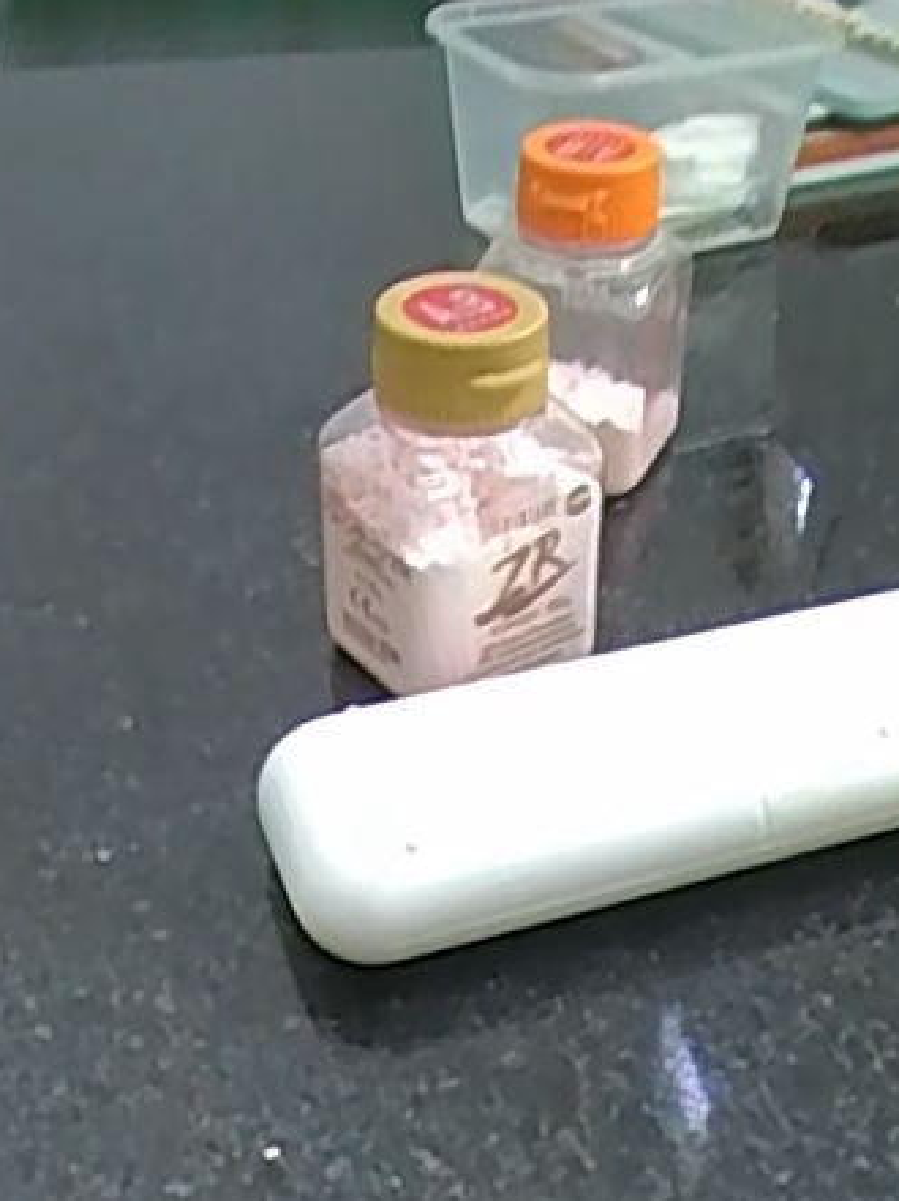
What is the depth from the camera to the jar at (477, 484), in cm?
28.0
